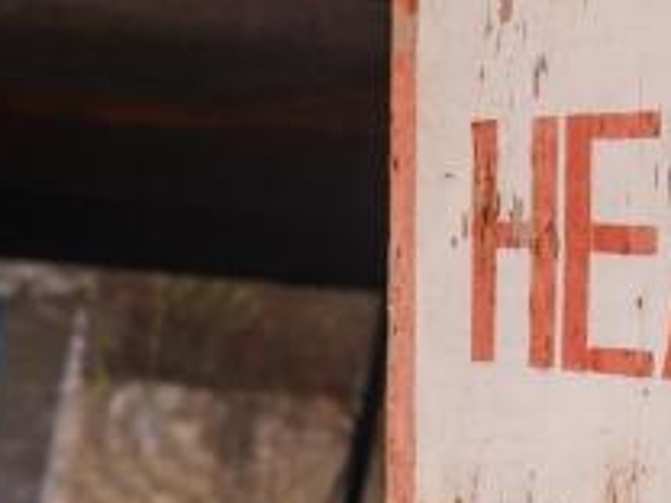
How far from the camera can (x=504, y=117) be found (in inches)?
72.5

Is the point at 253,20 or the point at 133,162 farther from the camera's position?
the point at 133,162

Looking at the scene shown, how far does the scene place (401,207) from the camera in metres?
1.93

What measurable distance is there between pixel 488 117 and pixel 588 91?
10cm

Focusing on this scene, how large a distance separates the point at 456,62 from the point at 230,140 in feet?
14.8

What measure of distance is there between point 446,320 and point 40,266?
219 inches

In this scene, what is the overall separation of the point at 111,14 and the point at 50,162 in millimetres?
1672

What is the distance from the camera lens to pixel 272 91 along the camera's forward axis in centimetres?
557

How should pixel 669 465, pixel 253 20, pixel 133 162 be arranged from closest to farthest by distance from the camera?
pixel 669 465, pixel 253 20, pixel 133 162

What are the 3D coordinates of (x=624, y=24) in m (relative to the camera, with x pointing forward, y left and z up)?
(1.74, -0.16, 0.13)

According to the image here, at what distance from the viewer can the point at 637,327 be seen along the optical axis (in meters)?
1.71

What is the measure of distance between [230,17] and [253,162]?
1.99m

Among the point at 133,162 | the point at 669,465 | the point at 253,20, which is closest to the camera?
the point at 669,465

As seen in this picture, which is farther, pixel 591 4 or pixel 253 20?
pixel 253 20

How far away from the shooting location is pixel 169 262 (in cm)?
710

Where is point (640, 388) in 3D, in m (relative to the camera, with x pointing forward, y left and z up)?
(1.71, -0.17, -0.08)

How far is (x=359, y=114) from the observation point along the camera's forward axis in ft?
18.8

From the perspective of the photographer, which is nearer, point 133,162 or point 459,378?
point 459,378

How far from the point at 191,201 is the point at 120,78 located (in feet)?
4.10

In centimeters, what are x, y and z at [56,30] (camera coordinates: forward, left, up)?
(499, 44, 35)

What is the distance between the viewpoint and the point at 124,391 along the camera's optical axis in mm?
7614

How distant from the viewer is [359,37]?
14.7 ft

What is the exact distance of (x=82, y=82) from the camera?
19.1ft
